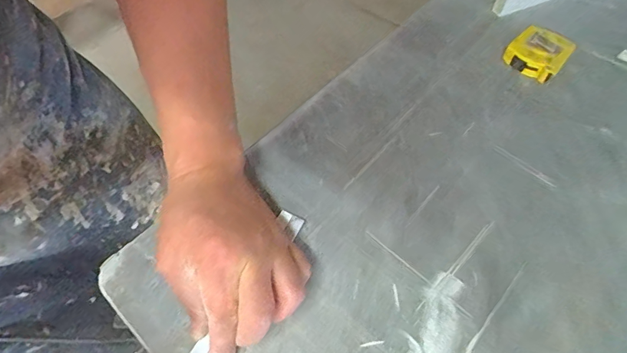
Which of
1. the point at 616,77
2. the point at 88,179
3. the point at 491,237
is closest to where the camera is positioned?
the point at 491,237

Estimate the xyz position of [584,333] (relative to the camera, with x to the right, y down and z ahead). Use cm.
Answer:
(19.8, 11.5, 29.4)

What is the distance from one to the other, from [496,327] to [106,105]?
1.471ft

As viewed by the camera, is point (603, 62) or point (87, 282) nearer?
point (603, 62)

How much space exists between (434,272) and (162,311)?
0.216 meters

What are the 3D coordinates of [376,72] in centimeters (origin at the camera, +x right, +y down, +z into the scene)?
(6.9, -11.4, 44.0)

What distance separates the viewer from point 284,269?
27.8 centimetres

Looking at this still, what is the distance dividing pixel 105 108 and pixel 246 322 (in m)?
0.322

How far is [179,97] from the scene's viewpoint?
295 millimetres

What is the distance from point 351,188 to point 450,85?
0.163m

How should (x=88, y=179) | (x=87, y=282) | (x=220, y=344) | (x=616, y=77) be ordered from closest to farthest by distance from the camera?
(x=220, y=344)
(x=616, y=77)
(x=88, y=179)
(x=87, y=282)

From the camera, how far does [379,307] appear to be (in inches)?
12.17

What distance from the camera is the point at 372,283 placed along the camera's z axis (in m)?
0.320

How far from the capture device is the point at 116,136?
0.477 meters

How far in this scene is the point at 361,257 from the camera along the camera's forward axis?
0.331 m

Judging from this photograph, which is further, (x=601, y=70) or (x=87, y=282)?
(x=87, y=282)

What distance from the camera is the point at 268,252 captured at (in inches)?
10.82

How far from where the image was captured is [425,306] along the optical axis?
1.011 feet

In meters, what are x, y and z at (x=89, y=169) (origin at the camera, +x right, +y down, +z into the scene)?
(-0.256, -0.008, 0.460)

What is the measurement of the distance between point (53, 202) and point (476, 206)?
0.429 meters

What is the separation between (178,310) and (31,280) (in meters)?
0.299

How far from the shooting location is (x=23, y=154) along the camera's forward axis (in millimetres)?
394

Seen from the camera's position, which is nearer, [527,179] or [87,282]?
[527,179]
